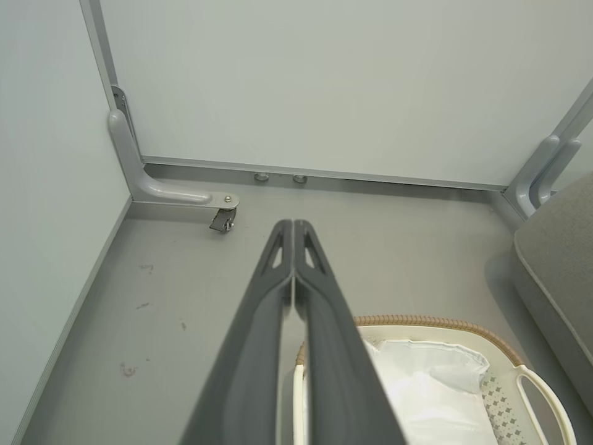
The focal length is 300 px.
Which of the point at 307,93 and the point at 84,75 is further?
the point at 307,93

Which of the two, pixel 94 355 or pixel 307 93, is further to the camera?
pixel 307 93

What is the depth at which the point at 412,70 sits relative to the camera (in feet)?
1.872

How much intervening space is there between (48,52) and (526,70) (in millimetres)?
793

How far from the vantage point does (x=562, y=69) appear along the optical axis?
23.15 inches

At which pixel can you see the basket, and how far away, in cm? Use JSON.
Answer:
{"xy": [445, 325], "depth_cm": 41.6}

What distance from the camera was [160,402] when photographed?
1.396 ft

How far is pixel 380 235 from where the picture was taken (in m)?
0.720

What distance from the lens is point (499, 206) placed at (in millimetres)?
867

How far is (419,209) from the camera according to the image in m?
0.803

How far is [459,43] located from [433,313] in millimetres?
506

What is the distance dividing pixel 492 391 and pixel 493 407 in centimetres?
2.0

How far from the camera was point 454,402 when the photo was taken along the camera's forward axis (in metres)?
0.438

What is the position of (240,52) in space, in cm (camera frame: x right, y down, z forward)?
(-9.9, -30.5, 52.1)

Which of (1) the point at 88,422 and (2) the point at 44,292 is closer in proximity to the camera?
(2) the point at 44,292

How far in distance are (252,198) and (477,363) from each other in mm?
543

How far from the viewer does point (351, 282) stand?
2.020ft

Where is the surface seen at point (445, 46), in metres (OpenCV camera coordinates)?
(0.274, -0.323, 0.543)
